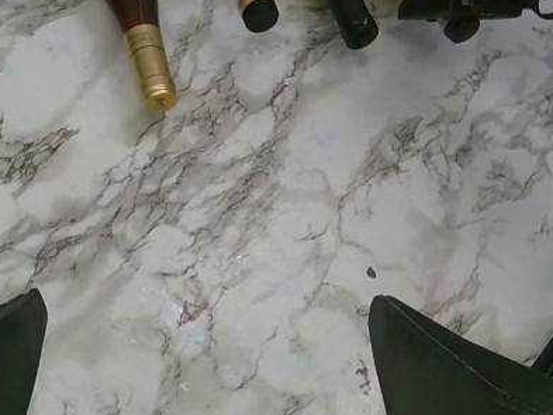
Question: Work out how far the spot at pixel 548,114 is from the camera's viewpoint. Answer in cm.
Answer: 57.6

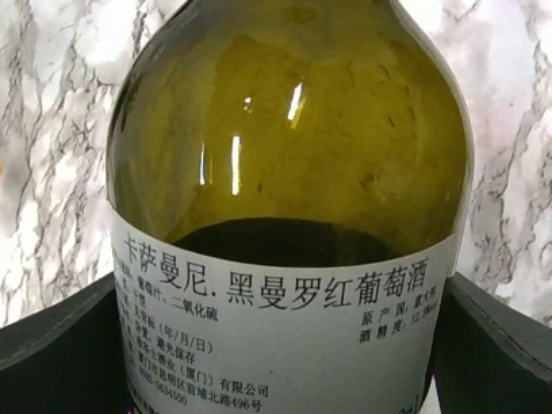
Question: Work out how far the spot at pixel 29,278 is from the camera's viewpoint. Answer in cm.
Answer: 30.5

